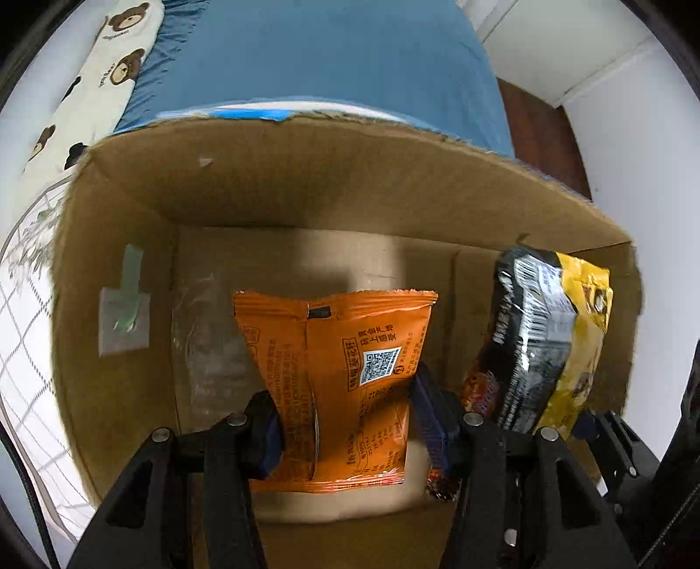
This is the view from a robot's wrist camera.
I need to know which is nearer the camera, point (227,230) or point (412,283).
=> Point (227,230)
Could you work out the distance between point (227,230) and point (436,110)? A rough figure will do.
=> Roughly 629 mm
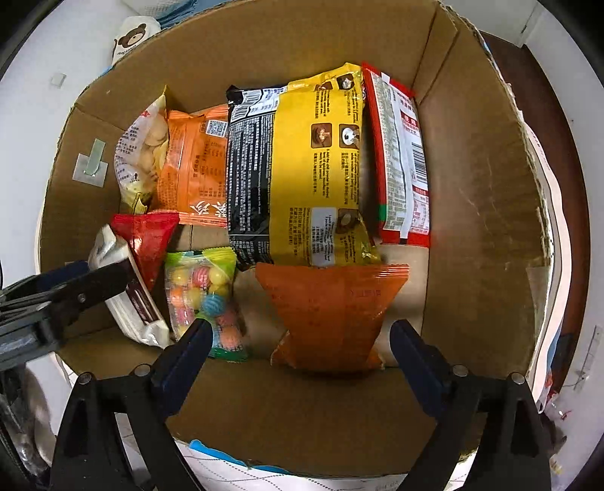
I need to know which is nearer the camera, point (306,123) or point (190,317).
=> Point (306,123)
Could you work out the distance between point (422,221) and point (279,378)? A rough figure will do.
=> Roughly 146 mm
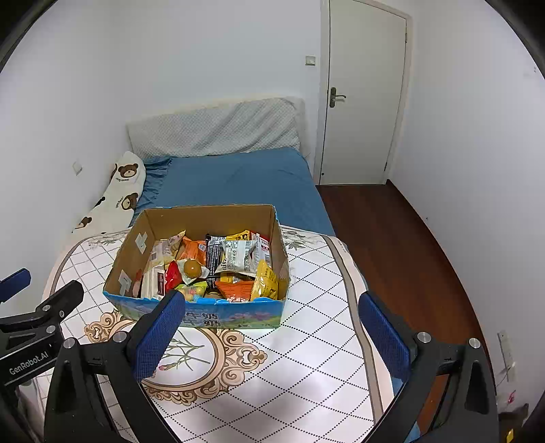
Could you work out the distance between point (429,103) and point (227,71)? A rough figure will do.
=> Roughly 1675 mm
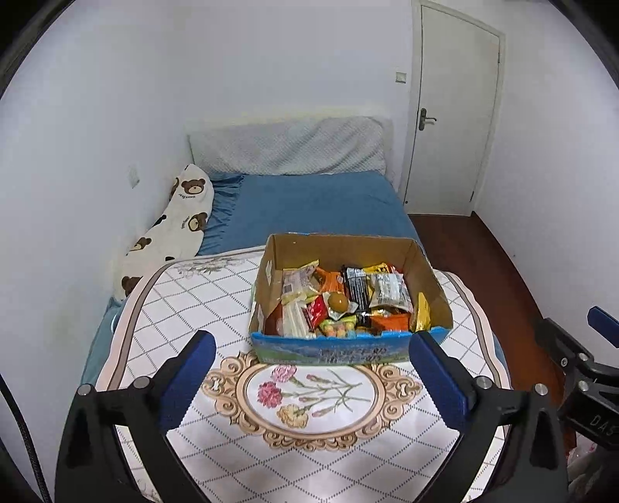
Could you work out the distance between point (241,168) and point (481,171)? A rough figure will do.
=> Roughly 2113 mm
